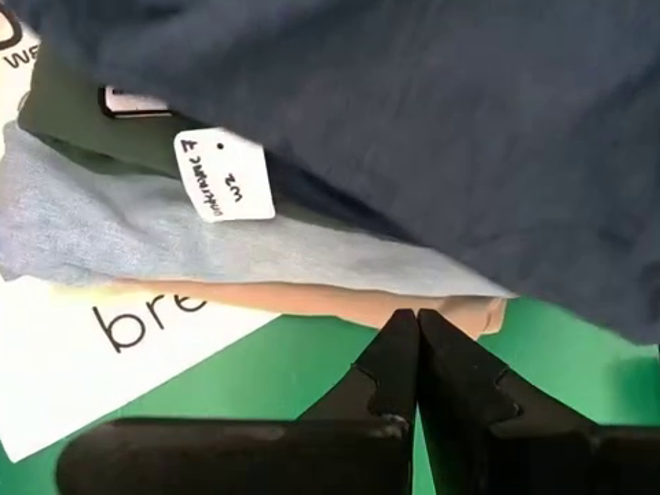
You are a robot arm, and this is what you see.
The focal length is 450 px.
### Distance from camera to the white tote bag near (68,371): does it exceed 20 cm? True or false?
True.

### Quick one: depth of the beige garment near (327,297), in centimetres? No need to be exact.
26 cm.

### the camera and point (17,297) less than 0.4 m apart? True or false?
True.

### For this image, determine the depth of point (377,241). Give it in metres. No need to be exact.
0.24 m.

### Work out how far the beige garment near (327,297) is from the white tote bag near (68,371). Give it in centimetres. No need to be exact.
15 cm.

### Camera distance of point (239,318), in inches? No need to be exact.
11 in.

